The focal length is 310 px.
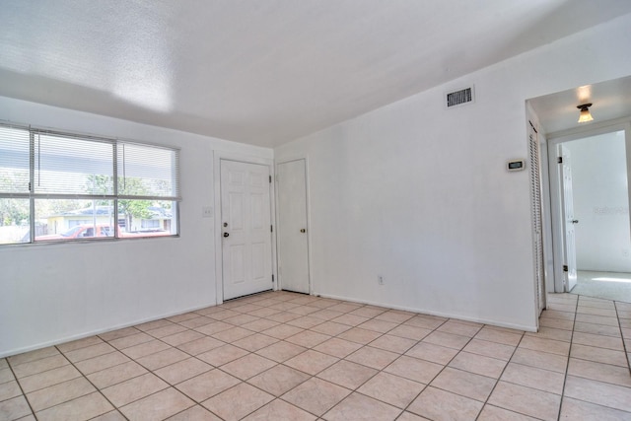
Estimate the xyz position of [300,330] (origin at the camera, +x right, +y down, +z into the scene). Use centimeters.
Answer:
(-15, 121, 312)

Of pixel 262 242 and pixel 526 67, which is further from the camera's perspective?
pixel 262 242

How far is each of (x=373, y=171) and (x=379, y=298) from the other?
1590 millimetres

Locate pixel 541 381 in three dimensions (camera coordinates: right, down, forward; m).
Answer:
(1.48, 1.12, 2.04)

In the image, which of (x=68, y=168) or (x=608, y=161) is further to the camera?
(x=608, y=161)

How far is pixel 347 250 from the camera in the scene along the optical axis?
4.18 m

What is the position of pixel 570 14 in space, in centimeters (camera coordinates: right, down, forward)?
(187, -144, 229)

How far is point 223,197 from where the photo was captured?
4.36 meters

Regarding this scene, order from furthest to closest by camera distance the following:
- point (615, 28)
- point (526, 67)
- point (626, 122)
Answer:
point (626, 122) > point (526, 67) > point (615, 28)

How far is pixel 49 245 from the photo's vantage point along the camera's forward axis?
292 cm

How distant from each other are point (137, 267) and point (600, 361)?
14.0 feet

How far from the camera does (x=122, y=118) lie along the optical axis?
3.38 m

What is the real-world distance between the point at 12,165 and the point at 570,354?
489 cm

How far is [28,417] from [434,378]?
2524mm

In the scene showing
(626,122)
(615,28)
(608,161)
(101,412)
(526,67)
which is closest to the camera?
(101,412)

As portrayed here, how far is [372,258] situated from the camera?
3.93m

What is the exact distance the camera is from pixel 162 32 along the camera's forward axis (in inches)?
77.4

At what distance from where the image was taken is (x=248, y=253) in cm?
464

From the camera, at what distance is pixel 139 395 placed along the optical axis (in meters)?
2.04

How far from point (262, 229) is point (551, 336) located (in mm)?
3678

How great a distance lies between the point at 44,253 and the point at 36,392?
1.30 meters

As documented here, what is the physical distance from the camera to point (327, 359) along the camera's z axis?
8.09 feet

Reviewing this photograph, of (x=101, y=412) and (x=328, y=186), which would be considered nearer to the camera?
(x=101, y=412)
